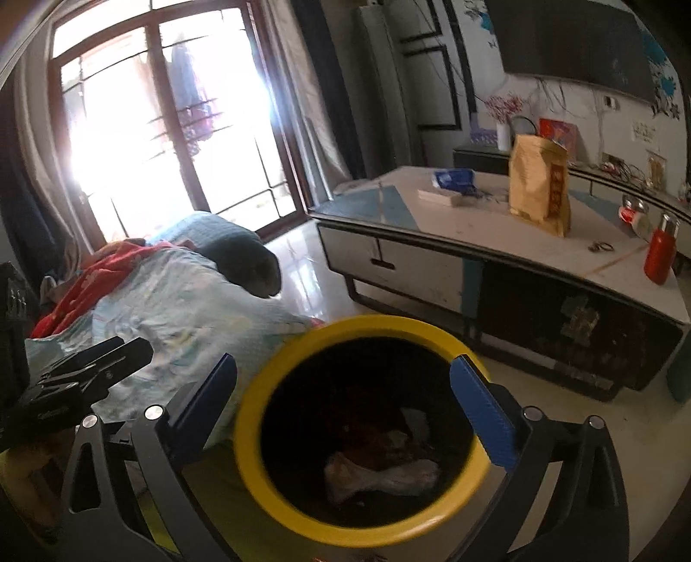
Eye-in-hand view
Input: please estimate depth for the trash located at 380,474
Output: 0.309 meters
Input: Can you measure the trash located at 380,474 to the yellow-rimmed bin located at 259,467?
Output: 0.193 meters
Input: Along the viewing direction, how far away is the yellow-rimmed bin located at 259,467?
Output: 0.208 meters
